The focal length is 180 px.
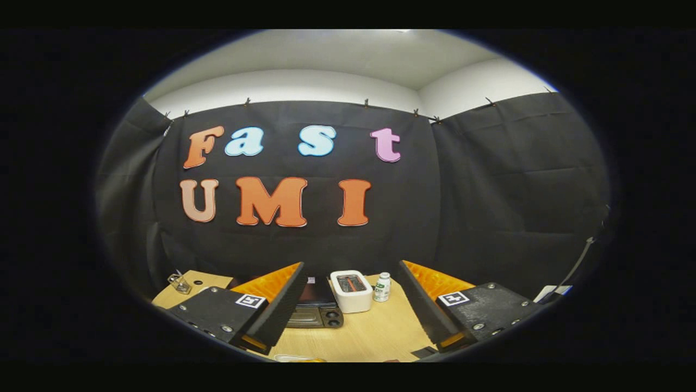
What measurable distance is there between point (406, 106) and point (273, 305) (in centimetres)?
217.3

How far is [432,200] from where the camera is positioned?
1.132 m

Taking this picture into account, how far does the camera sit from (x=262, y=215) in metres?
0.896

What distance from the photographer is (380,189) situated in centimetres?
104.7

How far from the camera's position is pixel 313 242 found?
0.962 metres

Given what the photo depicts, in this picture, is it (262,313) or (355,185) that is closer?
(262,313)

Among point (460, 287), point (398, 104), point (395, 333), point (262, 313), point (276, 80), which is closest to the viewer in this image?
point (262, 313)

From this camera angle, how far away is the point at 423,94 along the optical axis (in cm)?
165.8

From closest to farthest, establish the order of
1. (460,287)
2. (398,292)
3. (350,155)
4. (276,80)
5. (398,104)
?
(460,287)
(398,292)
(350,155)
(276,80)
(398,104)

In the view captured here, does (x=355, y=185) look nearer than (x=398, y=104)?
Yes

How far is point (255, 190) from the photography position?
2.910 ft

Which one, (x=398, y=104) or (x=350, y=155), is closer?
(x=350, y=155)

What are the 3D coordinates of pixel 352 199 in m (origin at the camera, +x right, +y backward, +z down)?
(0.004, -1.008, -0.025)

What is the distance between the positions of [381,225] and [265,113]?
1.092 meters

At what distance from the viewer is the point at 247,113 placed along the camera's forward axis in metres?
0.857

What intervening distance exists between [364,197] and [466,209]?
26.06 inches

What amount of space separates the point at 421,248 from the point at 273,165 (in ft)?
3.628

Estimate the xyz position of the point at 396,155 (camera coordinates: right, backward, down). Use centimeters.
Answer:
(28.5, -107.0, -35.0)

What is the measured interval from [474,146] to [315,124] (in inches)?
39.94

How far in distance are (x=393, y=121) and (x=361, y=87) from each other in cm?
92.5

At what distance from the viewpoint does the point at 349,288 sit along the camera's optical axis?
0.632 metres

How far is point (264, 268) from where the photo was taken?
0.894m

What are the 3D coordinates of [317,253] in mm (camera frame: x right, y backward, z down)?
(-197, -965, 327)
